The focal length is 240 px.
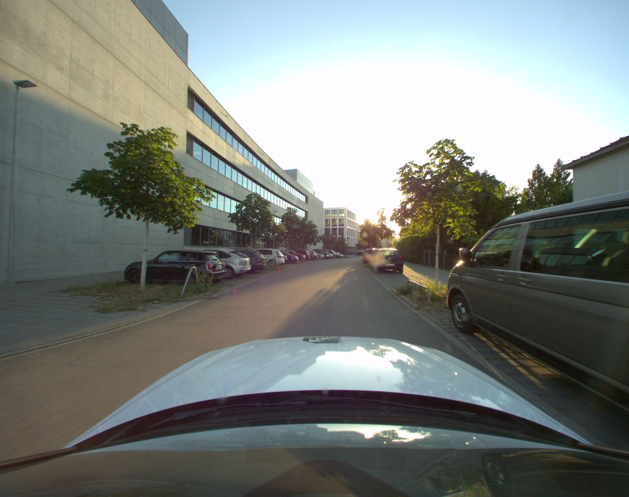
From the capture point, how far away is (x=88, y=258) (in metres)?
11.1

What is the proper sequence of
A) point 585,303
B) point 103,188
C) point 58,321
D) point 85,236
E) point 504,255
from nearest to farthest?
1. point 585,303
2. point 504,255
3. point 58,321
4. point 103,188
5. point 85,236

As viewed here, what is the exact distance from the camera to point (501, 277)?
311 centimetres

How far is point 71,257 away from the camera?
10383mm

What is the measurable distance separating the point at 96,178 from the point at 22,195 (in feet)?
17.1

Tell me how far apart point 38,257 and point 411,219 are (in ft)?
45.9

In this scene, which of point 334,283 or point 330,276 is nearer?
point 334,283

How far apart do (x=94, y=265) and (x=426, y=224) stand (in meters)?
14.7

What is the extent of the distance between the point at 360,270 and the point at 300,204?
3540 cm

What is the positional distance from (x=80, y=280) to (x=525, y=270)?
526 inches

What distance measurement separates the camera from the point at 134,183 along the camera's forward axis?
22.8ft

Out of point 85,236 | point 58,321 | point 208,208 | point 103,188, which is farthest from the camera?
point 208,208

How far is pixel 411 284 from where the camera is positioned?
7606 mm

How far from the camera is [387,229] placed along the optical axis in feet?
59.3

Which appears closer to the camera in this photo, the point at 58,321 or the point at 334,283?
the point at 58,321

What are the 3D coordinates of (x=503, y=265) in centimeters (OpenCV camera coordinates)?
(244, 24, 311)

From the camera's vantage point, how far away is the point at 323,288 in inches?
340

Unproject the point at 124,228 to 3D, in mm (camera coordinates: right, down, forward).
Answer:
(-10622, -1005, 12831)

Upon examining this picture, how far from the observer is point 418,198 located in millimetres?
6159

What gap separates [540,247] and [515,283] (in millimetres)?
535

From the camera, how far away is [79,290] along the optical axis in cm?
736

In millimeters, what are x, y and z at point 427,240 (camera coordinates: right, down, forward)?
(9873, -599, 21324)

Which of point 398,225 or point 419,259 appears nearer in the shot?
point 398,225
